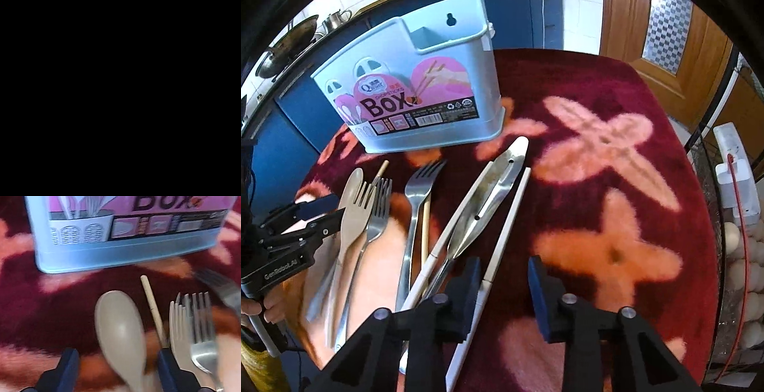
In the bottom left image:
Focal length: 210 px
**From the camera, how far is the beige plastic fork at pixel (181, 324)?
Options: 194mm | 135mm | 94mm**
135mm

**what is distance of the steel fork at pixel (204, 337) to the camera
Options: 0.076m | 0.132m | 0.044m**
0.132m

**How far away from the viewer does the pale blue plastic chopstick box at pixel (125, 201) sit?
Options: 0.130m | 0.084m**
0.130m

